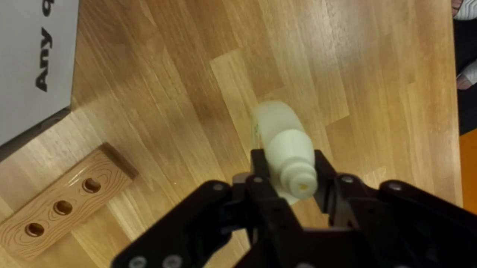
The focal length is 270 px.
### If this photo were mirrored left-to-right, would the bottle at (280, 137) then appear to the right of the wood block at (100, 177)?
no

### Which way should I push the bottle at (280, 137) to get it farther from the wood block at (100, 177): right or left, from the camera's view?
right

